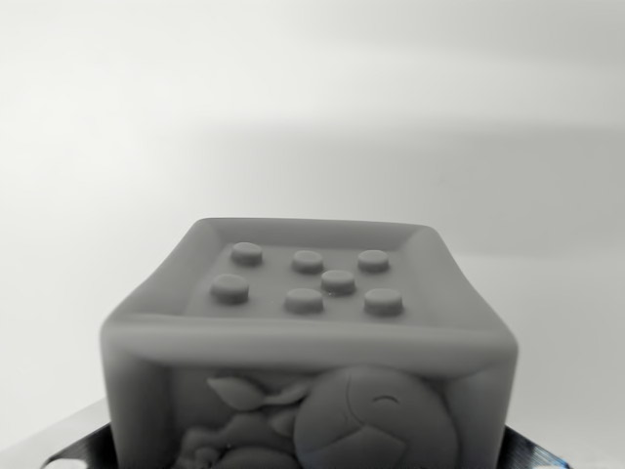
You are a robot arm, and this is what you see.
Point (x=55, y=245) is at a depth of 239 millimeters.
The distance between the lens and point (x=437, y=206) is 234 millimeters.
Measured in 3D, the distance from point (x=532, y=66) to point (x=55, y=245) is 234 millimeters.
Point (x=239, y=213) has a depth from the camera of 235 millimeters.
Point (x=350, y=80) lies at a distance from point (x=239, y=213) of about 79 millimeters.
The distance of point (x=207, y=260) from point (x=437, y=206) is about 163 millimeters.
